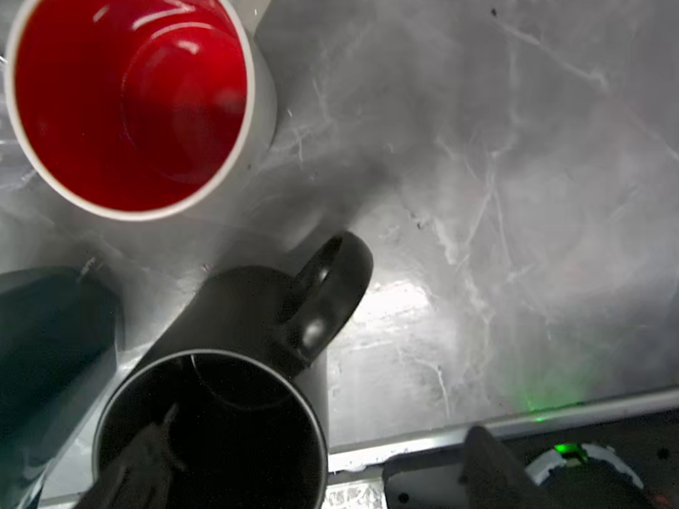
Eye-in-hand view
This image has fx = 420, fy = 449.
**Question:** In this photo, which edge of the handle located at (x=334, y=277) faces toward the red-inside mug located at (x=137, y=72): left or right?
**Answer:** Left

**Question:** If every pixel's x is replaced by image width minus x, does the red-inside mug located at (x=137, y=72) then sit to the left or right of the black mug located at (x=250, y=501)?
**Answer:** Right

